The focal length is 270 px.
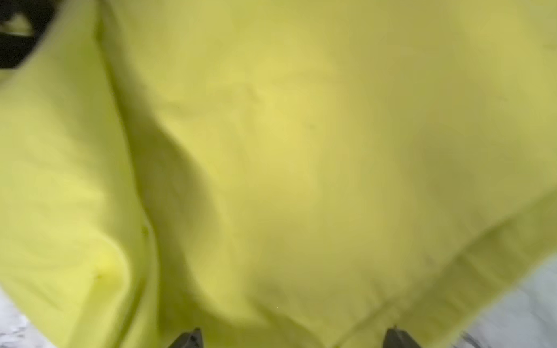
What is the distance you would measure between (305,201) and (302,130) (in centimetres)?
3.3

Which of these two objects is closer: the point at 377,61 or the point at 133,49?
the point at 133,49

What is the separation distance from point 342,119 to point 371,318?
10.2 centimetres

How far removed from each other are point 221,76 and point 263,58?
0.021 meters

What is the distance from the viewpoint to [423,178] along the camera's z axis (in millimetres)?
152

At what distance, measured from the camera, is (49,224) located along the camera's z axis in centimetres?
9.9

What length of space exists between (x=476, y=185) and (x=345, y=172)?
0.081m

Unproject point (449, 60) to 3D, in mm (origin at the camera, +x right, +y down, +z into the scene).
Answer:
(95, -58, 153)

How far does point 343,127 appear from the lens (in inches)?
5.56

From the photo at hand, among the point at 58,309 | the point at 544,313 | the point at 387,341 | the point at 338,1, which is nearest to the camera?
the point at 387,341

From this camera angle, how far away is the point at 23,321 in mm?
129

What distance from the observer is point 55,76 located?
10.0 cm

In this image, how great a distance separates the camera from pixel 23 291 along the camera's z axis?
0.360 ft

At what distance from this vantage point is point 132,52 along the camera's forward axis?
12.2 cm

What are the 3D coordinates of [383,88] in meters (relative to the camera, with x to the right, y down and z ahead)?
(0.056, -0.042, 0.147)

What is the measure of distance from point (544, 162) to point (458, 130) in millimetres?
55

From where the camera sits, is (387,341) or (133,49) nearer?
(387,341)

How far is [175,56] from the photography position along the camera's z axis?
4.86 inches

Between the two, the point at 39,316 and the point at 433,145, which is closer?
the point at 39,316

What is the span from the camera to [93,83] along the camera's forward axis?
0.361ft

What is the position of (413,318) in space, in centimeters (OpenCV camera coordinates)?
(7.7, 7.7, 14.9)

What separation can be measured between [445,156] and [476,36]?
2.53 inches

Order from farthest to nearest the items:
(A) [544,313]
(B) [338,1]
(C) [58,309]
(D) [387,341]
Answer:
(A) [544,313] → (B) [338,1] → (C) [58,309] → (D) [387,341]
